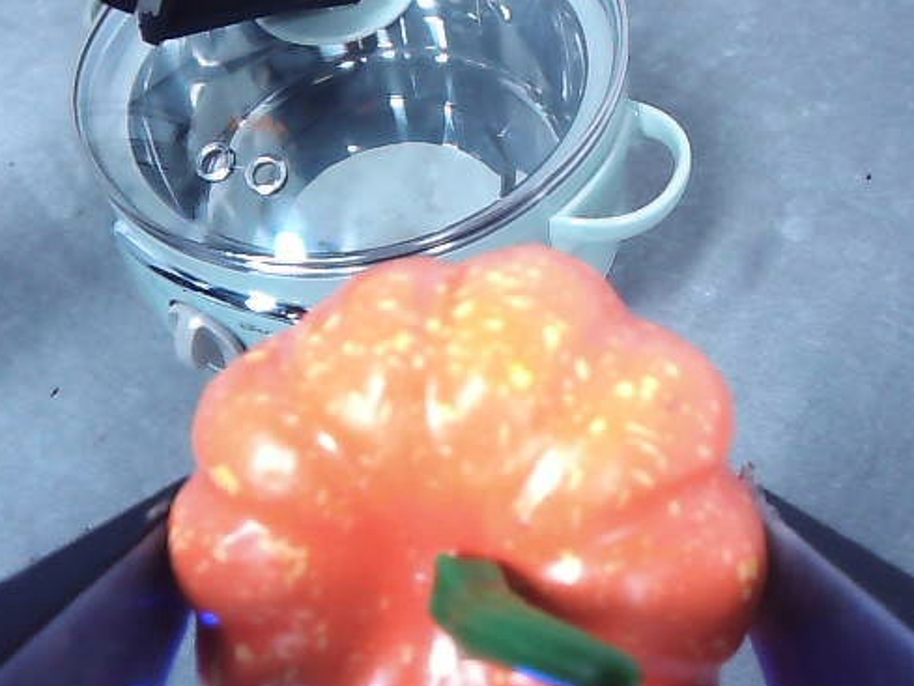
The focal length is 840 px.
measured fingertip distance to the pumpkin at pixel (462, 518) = 47 millimeters
